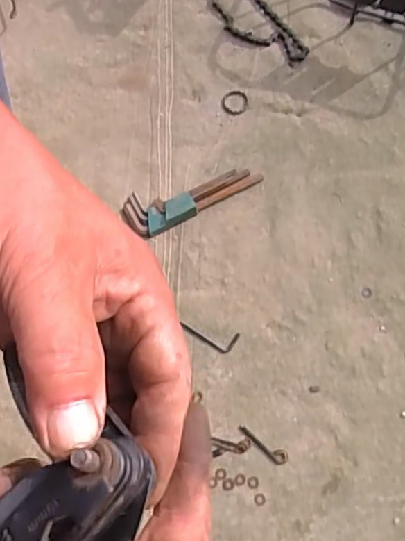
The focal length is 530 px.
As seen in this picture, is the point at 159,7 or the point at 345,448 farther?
the point at 159,7

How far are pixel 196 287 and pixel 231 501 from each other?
9.48 inches

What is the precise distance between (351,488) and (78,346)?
0.524 m

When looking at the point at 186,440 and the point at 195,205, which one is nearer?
the point at 186,440

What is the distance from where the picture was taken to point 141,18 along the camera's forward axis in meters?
0.745

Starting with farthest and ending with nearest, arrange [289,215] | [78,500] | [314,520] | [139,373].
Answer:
1. [289,215]
2. [314,520]
3. [139,373]
4. [78,500]

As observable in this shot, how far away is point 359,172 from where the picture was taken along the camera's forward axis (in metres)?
0.679

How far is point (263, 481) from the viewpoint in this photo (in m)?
0.611

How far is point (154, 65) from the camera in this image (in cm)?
73.9

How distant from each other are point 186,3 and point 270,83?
0.179 metres

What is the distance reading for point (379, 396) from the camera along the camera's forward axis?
0.623 m

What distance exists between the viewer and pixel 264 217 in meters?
0.676

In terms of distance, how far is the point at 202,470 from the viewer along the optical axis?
208mm

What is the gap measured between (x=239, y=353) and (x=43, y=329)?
49.3cm

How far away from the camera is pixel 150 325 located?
0.209 meters

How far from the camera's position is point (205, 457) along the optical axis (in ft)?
0.693

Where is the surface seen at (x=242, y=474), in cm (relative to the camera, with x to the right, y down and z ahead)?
(4.5, 22.5, 61.3)

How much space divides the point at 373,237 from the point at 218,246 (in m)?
0.196

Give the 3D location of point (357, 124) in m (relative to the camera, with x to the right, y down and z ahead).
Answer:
(0.207, -0.194, 0.689)

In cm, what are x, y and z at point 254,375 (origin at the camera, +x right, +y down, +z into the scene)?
(6.1, 12.2, 63.7)

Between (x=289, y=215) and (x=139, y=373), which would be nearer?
(x=139, y=373)

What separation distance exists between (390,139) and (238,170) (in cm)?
20.7

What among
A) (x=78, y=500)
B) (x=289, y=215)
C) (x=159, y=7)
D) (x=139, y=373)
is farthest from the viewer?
(x=159, y=7)
